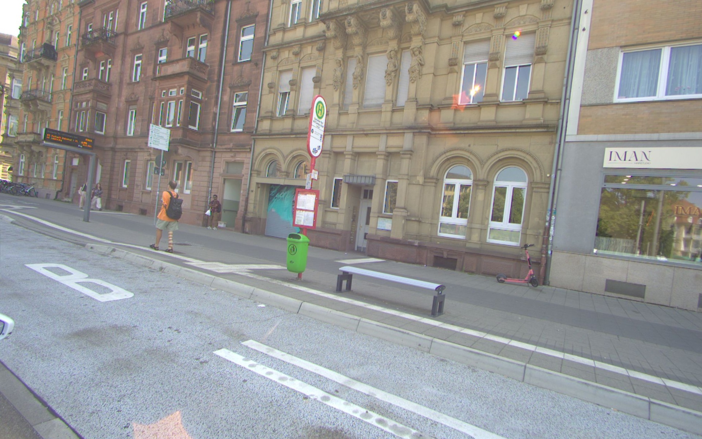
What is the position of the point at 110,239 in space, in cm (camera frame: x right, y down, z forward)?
(-721, 28, 1074)

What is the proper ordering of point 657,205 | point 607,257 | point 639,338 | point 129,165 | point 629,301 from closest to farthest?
point 639,338
point 629,301
point 607,257
point 657,205
point 129,165

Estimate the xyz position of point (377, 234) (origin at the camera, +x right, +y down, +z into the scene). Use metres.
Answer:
(0.95, 0.20, 14.00)

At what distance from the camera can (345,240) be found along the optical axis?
15.1 meters

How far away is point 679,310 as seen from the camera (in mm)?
9319

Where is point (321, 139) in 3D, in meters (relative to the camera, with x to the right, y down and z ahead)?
(-0.62, -1.76, 7.35)

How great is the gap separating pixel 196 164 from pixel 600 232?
19.0 m

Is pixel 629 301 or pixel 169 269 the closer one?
pixel 169 269

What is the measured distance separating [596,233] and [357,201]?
28.3ft

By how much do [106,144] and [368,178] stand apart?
73.1 ft

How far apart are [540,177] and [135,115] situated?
27.8 m

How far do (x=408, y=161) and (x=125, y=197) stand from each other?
2112cm

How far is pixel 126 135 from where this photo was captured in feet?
83.0

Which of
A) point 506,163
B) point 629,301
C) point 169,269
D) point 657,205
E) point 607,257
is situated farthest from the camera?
point 657,205

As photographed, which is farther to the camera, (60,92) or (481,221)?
(60,92)

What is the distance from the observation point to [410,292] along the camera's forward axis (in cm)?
777

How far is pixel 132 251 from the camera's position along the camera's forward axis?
8.27 meters

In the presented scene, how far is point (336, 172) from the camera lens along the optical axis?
618 inches

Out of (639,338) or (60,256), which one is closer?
(639,338)

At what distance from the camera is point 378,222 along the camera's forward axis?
1404cm

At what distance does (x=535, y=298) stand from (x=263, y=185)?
13727 millimetres

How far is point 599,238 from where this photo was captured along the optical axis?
1069 cm

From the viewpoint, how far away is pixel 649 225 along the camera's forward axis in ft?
57.6
